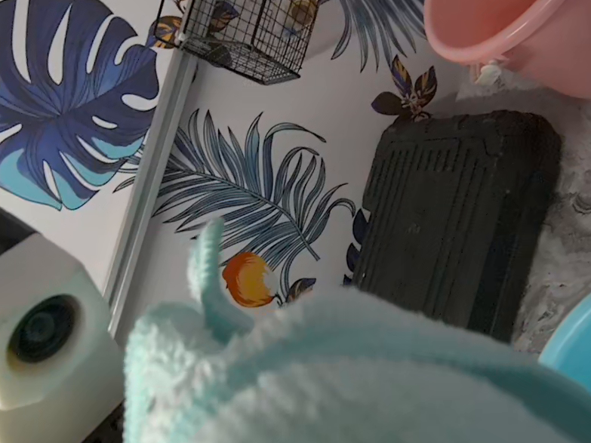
Looking at pixel [512, 123] and pixel [561, 47], the one further back is pixel [512, 123].
Looking at pixel [297, 246] and pixel [167, 37], the one further back is pixel [297, 246].
Looking at pixel [88, 84] and pixel [272, 182], the one further back is pixel [272, 182].
Measured from the camera, pixel [315, 176] is 773 mm away.
From pixel [88, 84] to pixel [297, 246] it is 361 mm.
Pixel [167, 37] and pixel [315, 176] are 277 mm apart.
